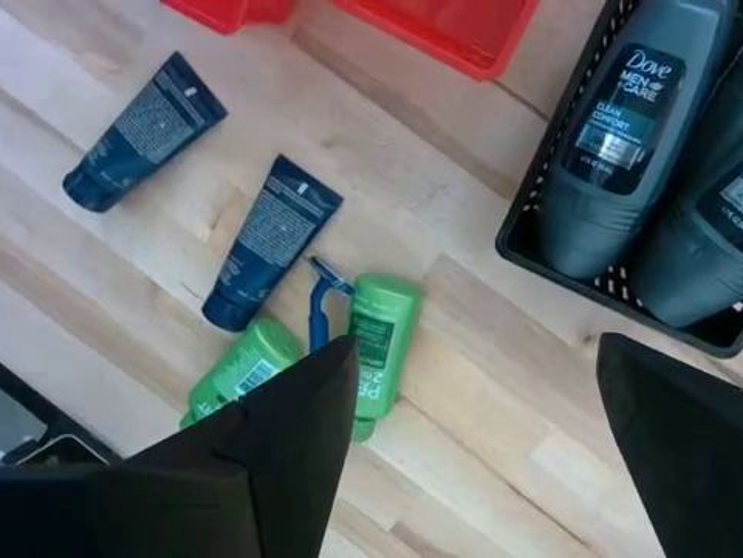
Test item: indicate whether the dark basket located at (562, 261) is located left or right of the gripper.
right
The grey oval bottles located at (630, 132) — depth? Answer in cm. Digits only.
18.4
I need to center on the grey oval bottles located at (630, 132). Shift left or right?
right
how far is the dark basket located at (562, 261) in front of gripper along the direction its pointing
Answer in cm. Digits only.
10.8
wrist camera vertical offset from the gripper axis to the grey oval bottles located at (630, 132)
Answer in cm.
up 4.0
